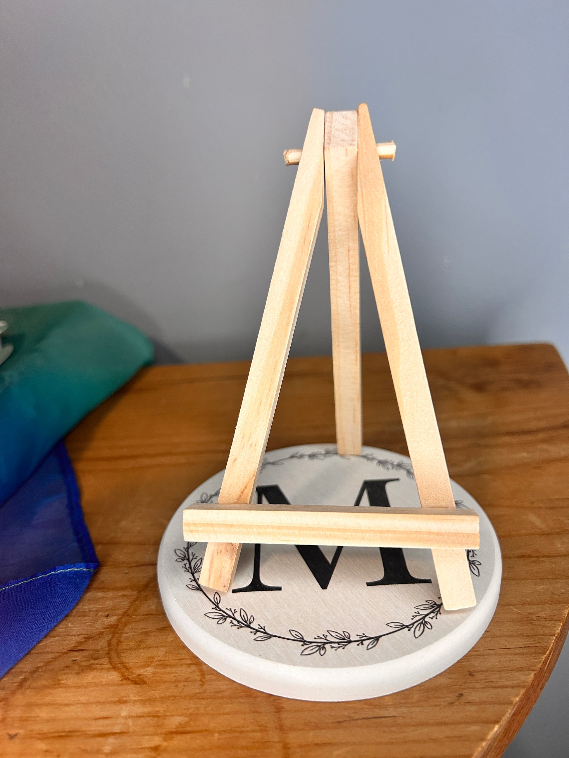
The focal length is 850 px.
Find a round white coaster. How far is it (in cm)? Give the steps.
Location: (328, 590)
Endpoints: (161, 590), (498, 587)
Apparent span = √((498 − 161)² + (590 − 587)²) = 337 px
True span ≈ 10.0 cm
Depth = focal length × true span ÷ apparent span = 850 × 10.0 ÷ 337 = 25.2 cm
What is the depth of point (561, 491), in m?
0.302
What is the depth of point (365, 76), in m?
0.352
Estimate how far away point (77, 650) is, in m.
0.252
